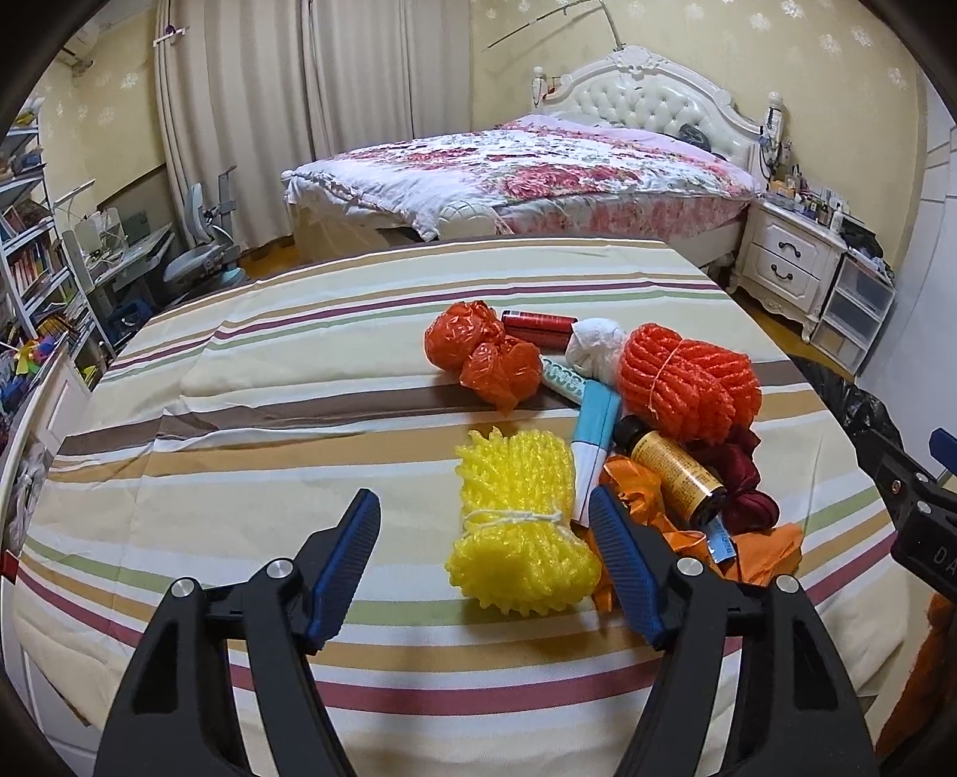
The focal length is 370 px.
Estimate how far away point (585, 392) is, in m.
0.212
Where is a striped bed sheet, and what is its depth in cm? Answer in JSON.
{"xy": [231, 435], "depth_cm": 21.1}
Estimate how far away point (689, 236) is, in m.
1.034
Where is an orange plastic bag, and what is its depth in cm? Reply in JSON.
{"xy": [466, 338], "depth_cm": 20.7}
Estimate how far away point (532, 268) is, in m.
0.352
